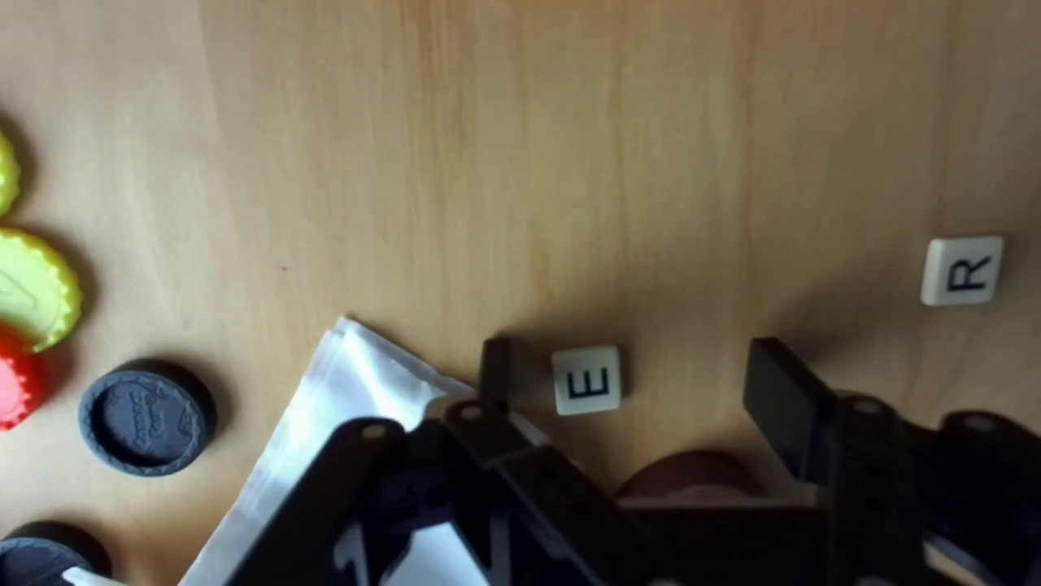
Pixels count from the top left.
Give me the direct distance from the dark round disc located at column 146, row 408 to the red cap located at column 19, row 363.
roughly 3.1 centimeters
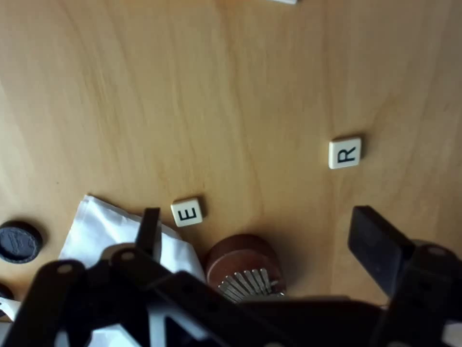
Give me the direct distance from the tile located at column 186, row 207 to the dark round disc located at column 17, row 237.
roughly 11.6 centimeters
